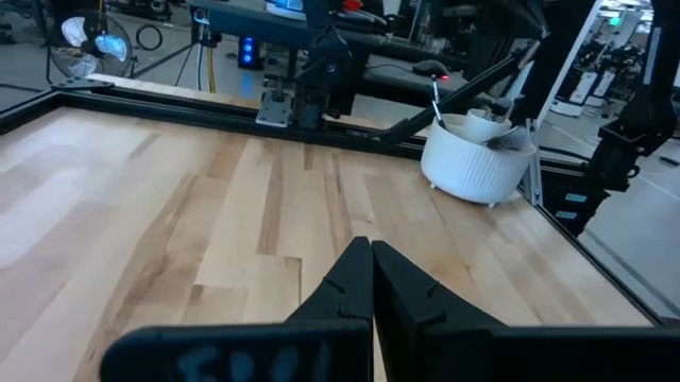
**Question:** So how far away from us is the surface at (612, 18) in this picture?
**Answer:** 164.6 in

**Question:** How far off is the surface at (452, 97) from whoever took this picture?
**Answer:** 21.4 in

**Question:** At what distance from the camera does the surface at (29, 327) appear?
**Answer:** 8.6 in

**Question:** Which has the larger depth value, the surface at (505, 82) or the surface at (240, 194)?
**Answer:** the surface at (505, 82)

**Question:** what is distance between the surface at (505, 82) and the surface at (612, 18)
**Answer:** 201.6 in

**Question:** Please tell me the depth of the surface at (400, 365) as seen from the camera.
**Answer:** 2.8 in

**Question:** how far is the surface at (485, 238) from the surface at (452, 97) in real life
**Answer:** 9.4 in

